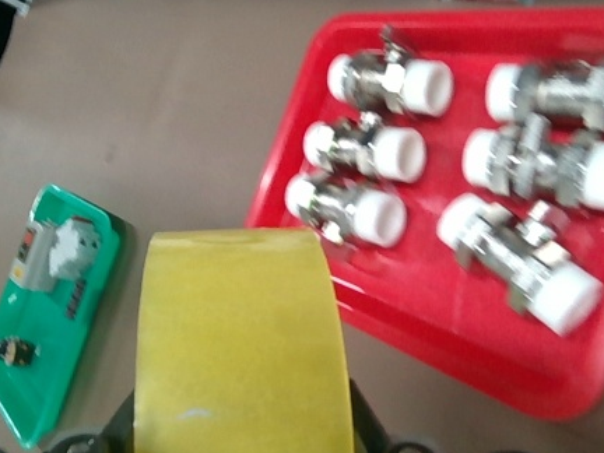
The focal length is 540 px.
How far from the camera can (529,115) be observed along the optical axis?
360mm

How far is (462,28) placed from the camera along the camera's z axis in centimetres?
42.3

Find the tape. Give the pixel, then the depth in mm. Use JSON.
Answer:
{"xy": [241, 360], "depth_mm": 127}

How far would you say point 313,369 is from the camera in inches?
5.00

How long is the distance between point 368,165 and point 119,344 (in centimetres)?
41.7

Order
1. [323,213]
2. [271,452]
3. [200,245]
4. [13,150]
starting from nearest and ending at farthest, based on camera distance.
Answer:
[271,452] < [200,245] < [323,213] < [13,150]

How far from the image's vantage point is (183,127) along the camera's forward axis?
68.8 centimetres

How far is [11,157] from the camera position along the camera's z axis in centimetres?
106.4

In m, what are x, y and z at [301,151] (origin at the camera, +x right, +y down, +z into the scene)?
(-0.001, -0.073, 0.524)

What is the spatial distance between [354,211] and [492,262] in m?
0.116

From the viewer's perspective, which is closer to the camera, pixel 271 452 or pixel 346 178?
pixel 271 452

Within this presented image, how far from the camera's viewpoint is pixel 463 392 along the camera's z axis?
0.387 metres

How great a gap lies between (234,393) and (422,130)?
37.2cm

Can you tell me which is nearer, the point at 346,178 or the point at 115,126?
the point at 346,178

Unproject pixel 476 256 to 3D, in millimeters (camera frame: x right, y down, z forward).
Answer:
(115, 20, 362)

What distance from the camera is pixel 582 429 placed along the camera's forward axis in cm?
33.6

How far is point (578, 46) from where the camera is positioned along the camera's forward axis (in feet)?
1.236

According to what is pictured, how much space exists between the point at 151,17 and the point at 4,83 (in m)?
0.588
